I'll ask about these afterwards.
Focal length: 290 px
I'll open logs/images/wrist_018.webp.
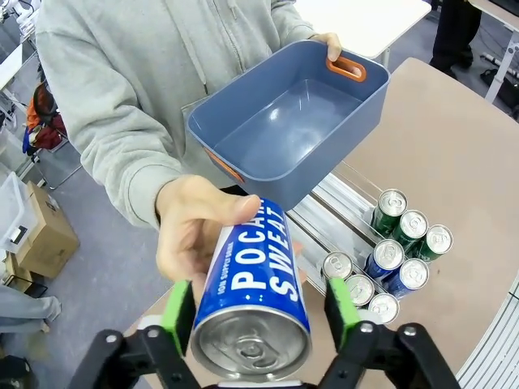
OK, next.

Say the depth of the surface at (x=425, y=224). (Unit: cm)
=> 44.2 centimetres
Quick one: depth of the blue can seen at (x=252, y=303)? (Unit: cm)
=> 11.9 centimetres
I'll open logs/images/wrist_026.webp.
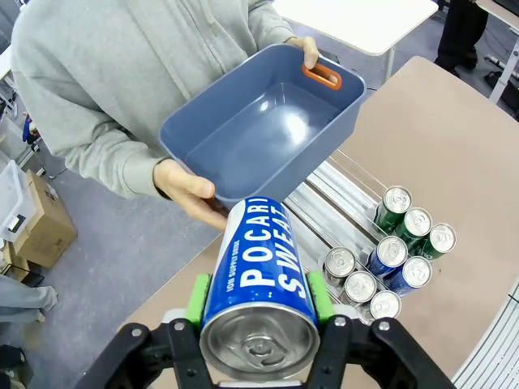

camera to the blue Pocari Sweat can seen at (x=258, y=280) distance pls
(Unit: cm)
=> 10.8 centimetres
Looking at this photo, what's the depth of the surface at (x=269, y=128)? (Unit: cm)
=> 50.3 centimetres
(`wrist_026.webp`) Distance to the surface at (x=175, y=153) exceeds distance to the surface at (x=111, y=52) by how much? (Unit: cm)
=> 10.6 centimetres
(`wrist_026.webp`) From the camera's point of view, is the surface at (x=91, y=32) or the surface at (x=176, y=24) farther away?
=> the surface at (x=176, y=24)
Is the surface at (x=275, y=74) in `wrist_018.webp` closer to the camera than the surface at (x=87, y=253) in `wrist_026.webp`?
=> yes
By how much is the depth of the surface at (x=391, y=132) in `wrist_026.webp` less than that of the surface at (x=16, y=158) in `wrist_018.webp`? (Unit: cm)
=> 156.0 centimetres
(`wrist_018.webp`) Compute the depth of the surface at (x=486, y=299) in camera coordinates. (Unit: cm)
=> 47.0 centimetres
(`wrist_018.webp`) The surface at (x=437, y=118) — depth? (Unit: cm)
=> 68.3 centimetres
